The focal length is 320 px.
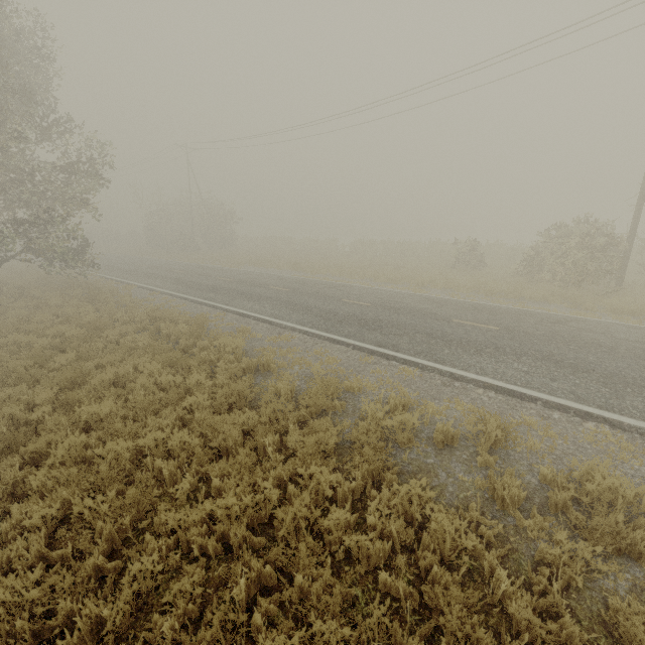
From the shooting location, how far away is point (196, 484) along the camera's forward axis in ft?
17.2

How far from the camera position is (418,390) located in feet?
24.8

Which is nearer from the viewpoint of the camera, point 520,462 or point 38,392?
point 520,462

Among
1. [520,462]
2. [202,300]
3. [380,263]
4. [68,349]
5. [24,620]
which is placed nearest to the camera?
[24,620]

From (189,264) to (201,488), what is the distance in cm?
2567

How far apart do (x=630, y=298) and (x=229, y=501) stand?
16.8 metres

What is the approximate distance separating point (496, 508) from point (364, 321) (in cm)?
769

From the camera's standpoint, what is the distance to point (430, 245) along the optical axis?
2916cm

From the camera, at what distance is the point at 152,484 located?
15.9ft

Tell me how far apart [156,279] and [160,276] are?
999 millimetres

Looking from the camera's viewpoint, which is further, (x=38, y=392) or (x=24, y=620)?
(x=38, y=392)

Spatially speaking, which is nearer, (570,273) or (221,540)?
(221,540)

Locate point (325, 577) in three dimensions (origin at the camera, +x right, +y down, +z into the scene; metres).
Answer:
(0.03, 2.83, 3.57)

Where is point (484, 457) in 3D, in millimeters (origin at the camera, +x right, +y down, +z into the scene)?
(2618, 2177, 5219)

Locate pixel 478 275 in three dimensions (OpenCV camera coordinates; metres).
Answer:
(9.24, -2.78, 19.14)

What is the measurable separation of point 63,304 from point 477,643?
19.0 meters

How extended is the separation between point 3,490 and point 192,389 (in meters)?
3.31

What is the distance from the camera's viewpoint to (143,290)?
1880cm

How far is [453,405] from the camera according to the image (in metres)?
6.94

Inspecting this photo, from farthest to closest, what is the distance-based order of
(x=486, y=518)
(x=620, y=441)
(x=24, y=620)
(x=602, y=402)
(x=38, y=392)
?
(x=38, y=392), (x=602, y=402), (x=620, y=441), (x=486, y=518), (x=24, y=620)

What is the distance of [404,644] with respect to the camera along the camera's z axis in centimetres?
307

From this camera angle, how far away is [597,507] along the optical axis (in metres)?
4.20
